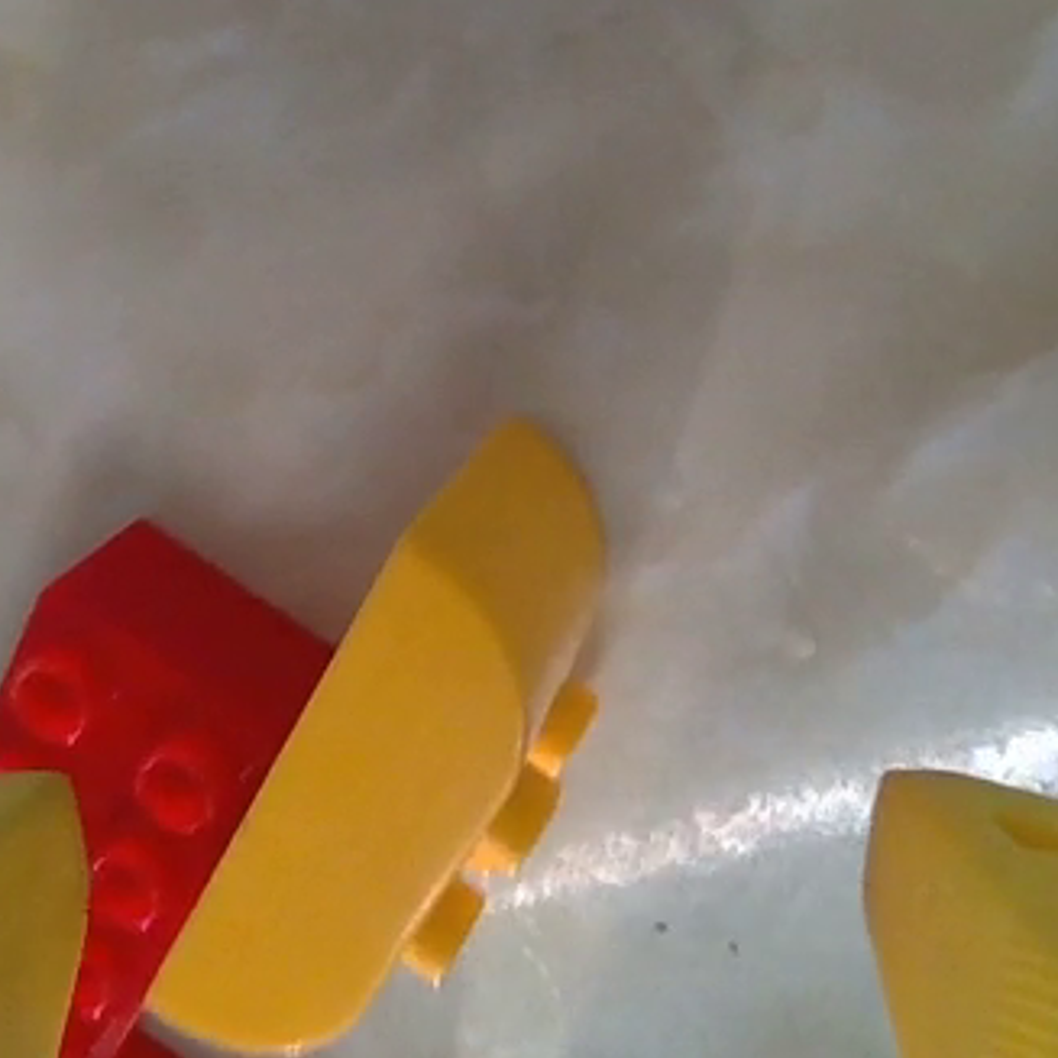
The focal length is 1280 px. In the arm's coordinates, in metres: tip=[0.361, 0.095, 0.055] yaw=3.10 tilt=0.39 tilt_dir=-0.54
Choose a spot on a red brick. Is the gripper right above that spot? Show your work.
Red brick: pixel (147, 745)
Going straight down, the gripper lands at: (534, 734)
Error right in the image ≈ -0.044 m
Error up in the image ≈ -0.016 m
Image right, in the arm's axes = (cos(yaw), sin(yaw)) = (cos(3.10), sin(3.10)) = (-0.999, 0.042)
Image up, in the arm's axes = (-sin(yaw), cos(yaw)) = (-0.042, -0.999)
Move = error right × image right + error up × image up = -0.044 × (-0.999, 0.042) + (-0.016) × (-0.042, -0.999) = (0.045, 0.014) m
New position = tip + move = (0.361, 0.095) + (0.045, 0.014) = (0.406, 0.109) m
Length of the move = √(0.045² + 0.014²) = 0.047 m
Lined up (within 0.02 m)? 0.047 ≥ 0.02, so no
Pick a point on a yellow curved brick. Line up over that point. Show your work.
Yellow curved brick: pixel (409, 758)
Going straight down, the gripper lands at: (534, 734)
Error right in the image ≈ -0.011 m
Error up in the image ≈ -0.003 m
Image right, in the arm's axes = (cos(yaw), sin(yaw)) = (cos(3.10), sin(3.10)) = (-0.999, 0.042)
Image up, in the arm's axes = (-sin(yaw), cos(yaw)) = (-0.042, -0.999)
Move = error right × image right + error up × image up = -0.011 × (-0.999, 0.042) + (-0.003) × (-0.042, -0.999) = (0.011, 0.003) m
New position = tip + move = (0.361, 0.095) + (0.011, 0.003) = (0.372, 0.098) m
Length of the move = √(0.011² + 0.003²) = 0.011 m
Lined up already (within 0.02 m)? 0.011 < 0.02, so yes
